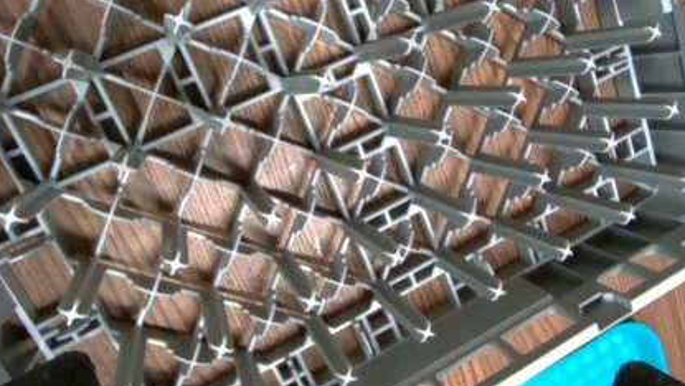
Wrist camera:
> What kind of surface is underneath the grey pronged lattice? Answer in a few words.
A brown wood-grain surface
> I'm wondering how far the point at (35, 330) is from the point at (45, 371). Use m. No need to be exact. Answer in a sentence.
That's roughly 0.28 m.
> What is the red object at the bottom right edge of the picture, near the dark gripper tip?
It's bright blue, not red.
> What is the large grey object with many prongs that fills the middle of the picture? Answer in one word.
Rack
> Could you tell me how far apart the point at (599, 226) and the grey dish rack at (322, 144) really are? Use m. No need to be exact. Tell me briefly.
0.24 m
